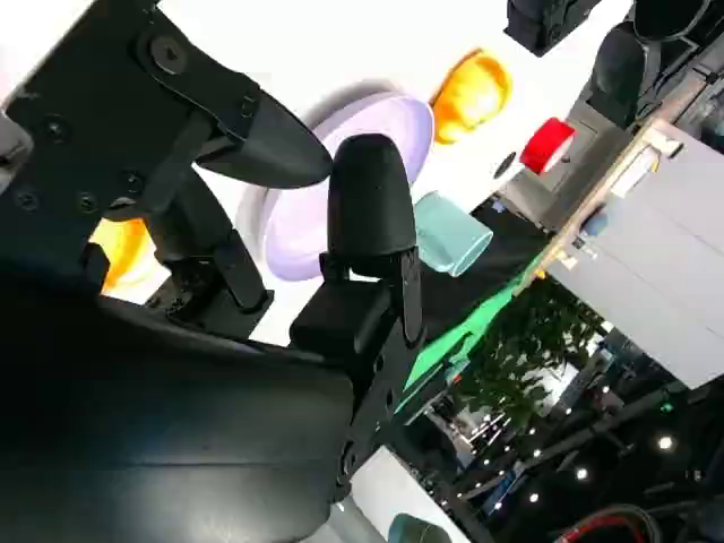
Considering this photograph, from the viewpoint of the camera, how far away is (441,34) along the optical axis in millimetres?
352

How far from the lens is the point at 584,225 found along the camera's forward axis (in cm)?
220.8

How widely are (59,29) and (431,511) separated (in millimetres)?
1961

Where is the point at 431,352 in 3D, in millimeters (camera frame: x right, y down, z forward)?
(153, 170, 986)

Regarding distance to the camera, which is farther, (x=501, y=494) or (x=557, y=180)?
(x=501, y=494)

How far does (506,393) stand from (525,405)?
0.651 ft

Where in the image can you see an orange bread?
(470,93)

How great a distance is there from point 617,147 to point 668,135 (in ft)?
0.693

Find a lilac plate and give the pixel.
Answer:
(375, 129)

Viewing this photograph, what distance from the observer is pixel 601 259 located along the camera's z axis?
7.473 feet

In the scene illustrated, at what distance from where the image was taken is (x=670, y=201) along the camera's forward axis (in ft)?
6.220

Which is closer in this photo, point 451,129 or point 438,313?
point 451,129

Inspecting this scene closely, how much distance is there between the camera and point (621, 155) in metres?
1.743

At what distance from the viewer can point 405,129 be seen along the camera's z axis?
395 mm

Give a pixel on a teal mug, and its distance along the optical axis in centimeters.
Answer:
(451,241), 56.3 centimeters

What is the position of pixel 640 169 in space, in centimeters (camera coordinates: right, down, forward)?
(114.9, -44.3, 181.5)

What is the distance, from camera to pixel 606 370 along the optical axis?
163.19 inches

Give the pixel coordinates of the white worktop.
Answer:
[339,45]

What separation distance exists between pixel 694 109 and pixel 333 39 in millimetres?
2067

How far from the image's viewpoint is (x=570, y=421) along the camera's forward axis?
4.304 metres

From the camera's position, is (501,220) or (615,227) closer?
(501,220)
